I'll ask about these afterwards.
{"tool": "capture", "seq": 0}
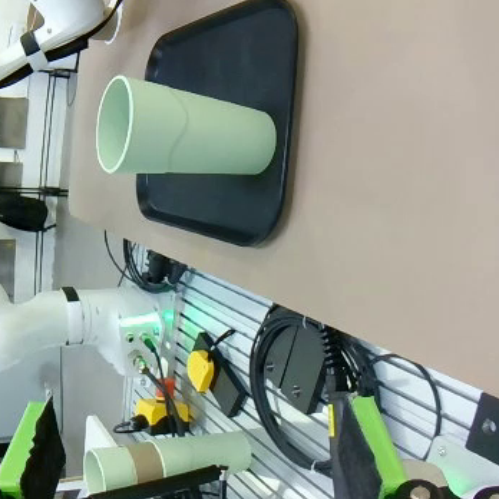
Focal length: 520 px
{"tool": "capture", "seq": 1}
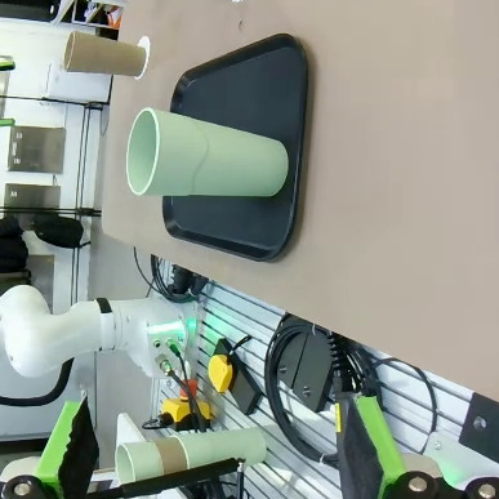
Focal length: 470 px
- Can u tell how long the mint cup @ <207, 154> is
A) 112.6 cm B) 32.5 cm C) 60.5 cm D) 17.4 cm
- D) 17.4 cm
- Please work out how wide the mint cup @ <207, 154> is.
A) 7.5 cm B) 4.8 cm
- A) 7.5 cm
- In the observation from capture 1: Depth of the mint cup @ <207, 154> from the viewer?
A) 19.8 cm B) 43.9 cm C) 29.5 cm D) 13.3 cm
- B) 43.9 cm
